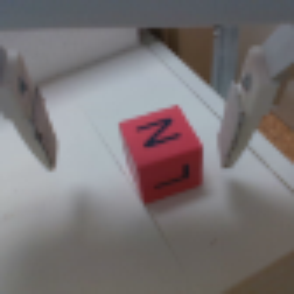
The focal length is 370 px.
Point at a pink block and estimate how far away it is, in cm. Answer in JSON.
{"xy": [166, 152], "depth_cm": 17.8}
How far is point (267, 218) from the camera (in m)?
0.191
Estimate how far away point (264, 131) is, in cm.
37.5
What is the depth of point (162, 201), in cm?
20.2
